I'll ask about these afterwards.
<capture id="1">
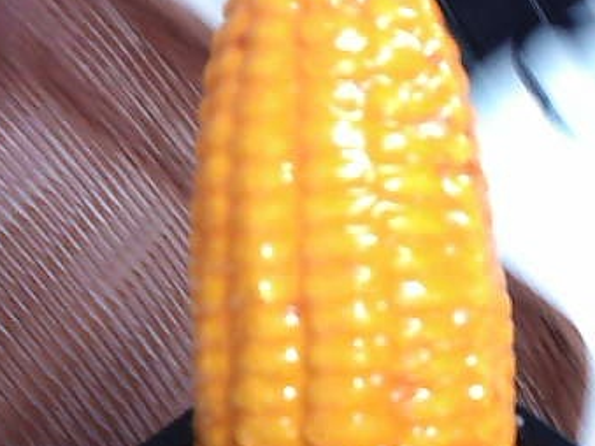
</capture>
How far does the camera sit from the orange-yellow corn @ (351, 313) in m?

roughly 0.11 meters

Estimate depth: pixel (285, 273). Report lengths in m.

roughly 0.12 meters

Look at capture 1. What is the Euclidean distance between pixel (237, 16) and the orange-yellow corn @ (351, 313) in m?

roughly 0.05 meters

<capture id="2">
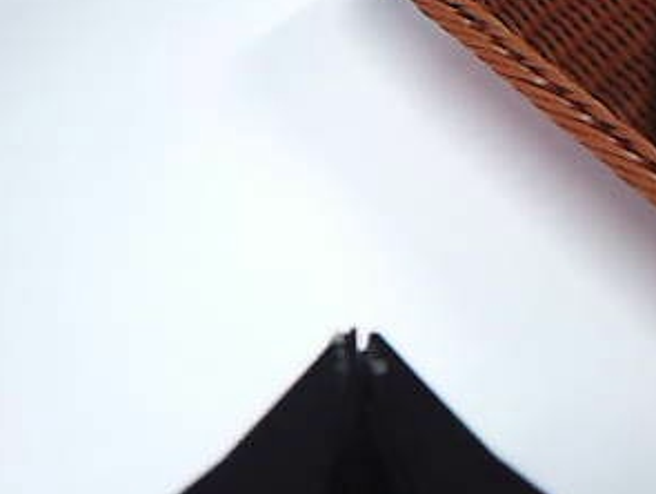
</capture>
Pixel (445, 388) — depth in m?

roughly 0.37 meters

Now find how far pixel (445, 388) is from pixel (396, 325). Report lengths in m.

roughly 0.03 meters

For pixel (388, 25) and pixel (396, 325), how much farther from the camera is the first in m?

roughly 0.09 meters

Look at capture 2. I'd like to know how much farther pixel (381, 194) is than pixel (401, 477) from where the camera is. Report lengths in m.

roughly 0.33 meters

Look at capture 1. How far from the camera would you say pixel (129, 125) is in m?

roughly 0.38 meters

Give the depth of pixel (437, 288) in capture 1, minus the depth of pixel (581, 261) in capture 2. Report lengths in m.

-0.27 meters

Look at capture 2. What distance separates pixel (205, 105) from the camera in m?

roughly 0.48 meters

